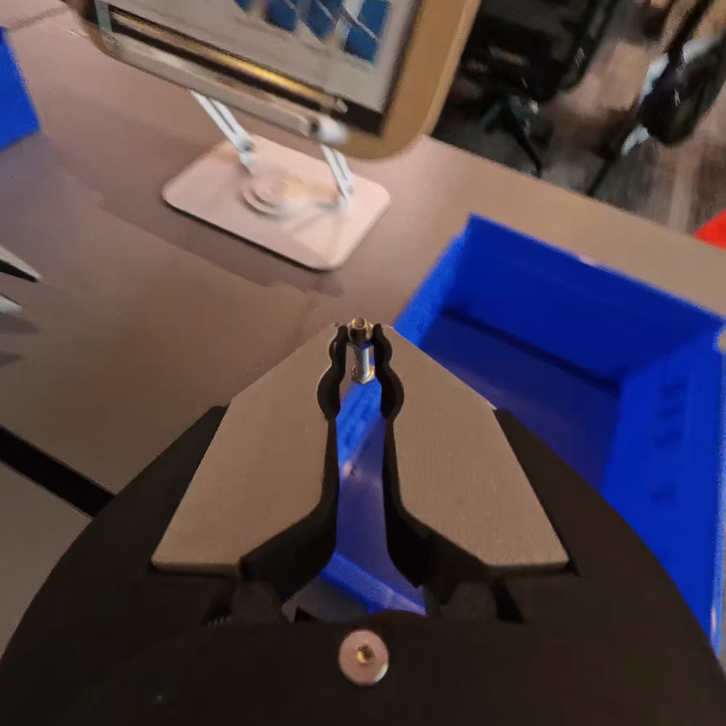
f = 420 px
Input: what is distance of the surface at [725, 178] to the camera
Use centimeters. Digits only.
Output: 209.8
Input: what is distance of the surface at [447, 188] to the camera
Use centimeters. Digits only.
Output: 54.3
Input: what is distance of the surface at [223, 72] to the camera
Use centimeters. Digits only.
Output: 33.5
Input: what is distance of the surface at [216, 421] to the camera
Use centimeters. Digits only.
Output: 9.1
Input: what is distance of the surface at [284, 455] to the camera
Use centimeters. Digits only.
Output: 8.2
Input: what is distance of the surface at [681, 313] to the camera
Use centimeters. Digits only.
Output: 32.7
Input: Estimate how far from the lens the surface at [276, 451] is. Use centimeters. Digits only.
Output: 8.3
